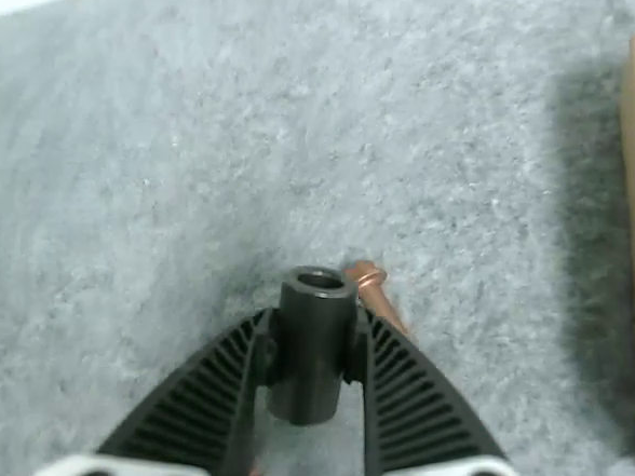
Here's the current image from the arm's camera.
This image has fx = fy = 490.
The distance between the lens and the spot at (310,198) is 0.24 metres.
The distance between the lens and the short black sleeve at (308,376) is 0.11 metres.
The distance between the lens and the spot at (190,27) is 0.33 metres.
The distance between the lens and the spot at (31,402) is 0.25 metres.
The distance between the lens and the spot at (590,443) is 0.16 metres.
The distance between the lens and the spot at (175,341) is 0.23 metres.
